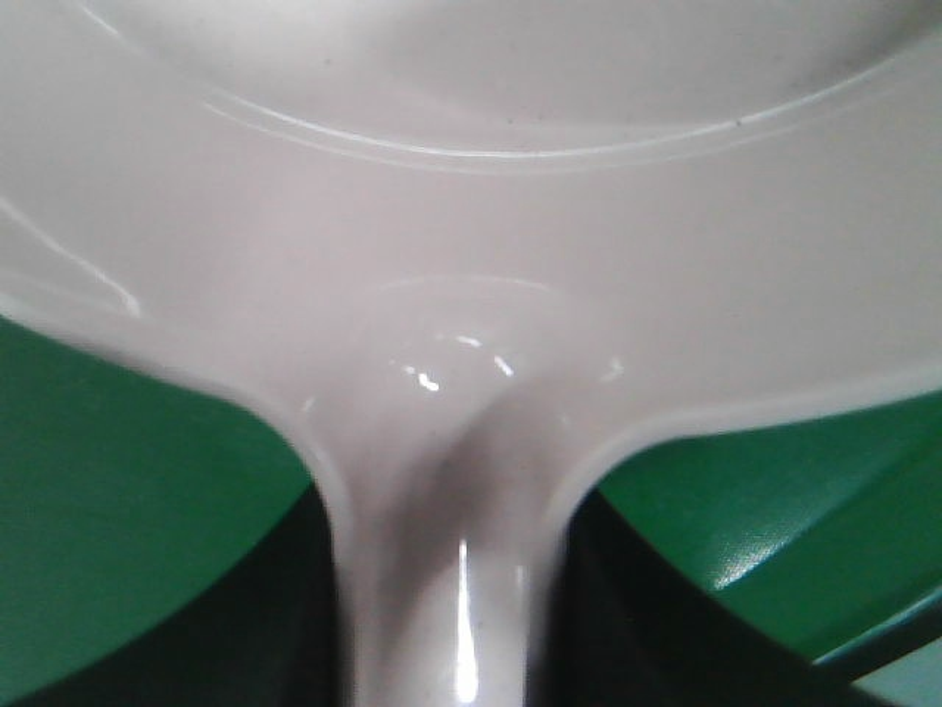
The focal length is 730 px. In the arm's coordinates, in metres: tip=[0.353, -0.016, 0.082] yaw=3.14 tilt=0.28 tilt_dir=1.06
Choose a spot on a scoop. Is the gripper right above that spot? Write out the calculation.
Scoop: pixel (486, 268)
Spot straight below the gripper: (449, 502)
Error right in the picture ≈ 0.002 m
Error up in the picture ≈ 0.033 m
Picture right, in the arm's axes = (cos(yaw), sin(yaw)) = (cos(3.14), sin(3.14)) = (-1.000, 0.002)
Picture up, in the arm's axes = (-sin(yaw), cos(yaw)) = (-0.002, -1.000)
Move = error right · picture right + error up · picture up = 0.002 · (-1.000, 0.002) + 0.033 · (-0.002, -1.000) = (-0.002, -0.033) m
New position = tip + move = (0.353, -0.016) + (-0.002, -0.033) = (0.351, -0.049) m
Length of the move = √((-0.002)² + (-0.033)²) = 0.033 m
Lined up (within 0.02 m)? 0.033 ≥ 0.02, so no
